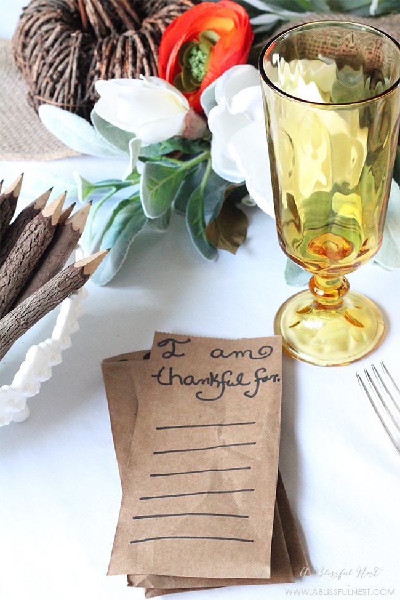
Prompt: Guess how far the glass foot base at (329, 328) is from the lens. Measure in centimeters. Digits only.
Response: 67.1

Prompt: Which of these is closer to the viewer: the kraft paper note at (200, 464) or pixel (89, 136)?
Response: kraft paper note at (200, 464)

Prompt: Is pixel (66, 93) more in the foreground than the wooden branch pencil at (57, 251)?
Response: no

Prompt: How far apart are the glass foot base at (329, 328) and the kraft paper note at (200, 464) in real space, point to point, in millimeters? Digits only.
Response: 144

